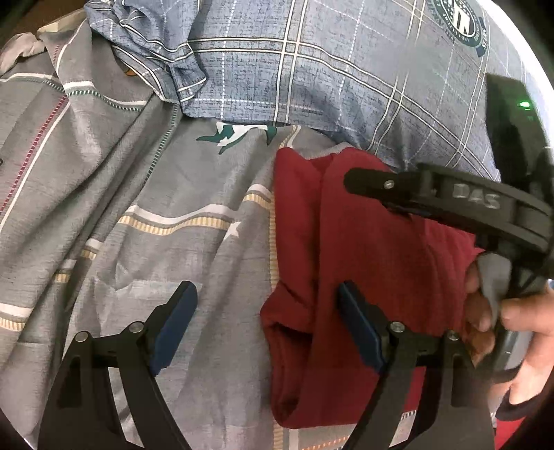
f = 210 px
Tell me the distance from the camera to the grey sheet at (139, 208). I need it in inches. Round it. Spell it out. six inches
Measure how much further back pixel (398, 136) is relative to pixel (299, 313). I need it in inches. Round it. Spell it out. five inches
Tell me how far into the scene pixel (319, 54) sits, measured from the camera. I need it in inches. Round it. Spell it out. seven inches
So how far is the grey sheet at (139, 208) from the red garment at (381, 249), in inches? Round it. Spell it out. seven inches
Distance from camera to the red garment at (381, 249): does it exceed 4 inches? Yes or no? yes
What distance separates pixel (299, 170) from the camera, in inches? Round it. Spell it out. seven inches
